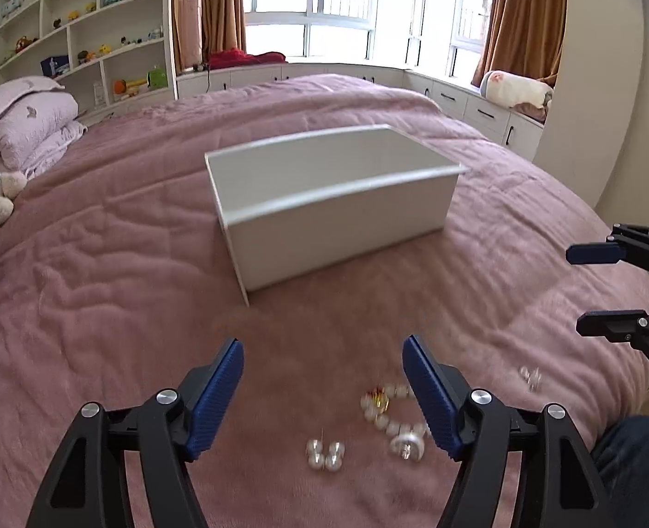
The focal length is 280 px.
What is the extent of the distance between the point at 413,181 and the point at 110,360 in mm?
359

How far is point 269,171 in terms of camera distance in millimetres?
374

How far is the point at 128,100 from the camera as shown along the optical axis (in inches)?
40.57

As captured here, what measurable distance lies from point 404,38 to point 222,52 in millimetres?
1968

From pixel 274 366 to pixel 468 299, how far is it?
0.214 metres

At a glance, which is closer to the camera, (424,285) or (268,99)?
(424,285)

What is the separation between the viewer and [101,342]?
22.6 centimetres

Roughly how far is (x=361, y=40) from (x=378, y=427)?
10.073 feet

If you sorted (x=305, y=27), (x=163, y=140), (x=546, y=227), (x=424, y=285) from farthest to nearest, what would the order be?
(x=305, y=27) → (x=163, y=140) → (x=546, y=227) → (x=424, y=285)

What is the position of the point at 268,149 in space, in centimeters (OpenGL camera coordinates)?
(-7.5, 15.3, -35.4)

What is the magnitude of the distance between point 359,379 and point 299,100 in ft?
2.465

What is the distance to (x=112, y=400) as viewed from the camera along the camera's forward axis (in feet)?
0.591

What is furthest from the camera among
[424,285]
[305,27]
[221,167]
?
[305,27]

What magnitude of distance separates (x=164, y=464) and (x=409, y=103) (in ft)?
3.333

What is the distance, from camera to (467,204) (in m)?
0.423

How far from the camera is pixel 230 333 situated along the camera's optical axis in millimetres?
246

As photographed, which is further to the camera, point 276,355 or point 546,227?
point 546,227

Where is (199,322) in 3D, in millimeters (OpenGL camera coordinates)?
(-122, -57, -254)

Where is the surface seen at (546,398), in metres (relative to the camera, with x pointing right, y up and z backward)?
(0.205, -0.122, -0.179)

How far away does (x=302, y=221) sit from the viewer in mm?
253

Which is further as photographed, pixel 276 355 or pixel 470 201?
pixel 470 201

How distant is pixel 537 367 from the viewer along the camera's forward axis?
21.0 cm

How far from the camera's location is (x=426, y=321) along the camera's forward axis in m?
0.260
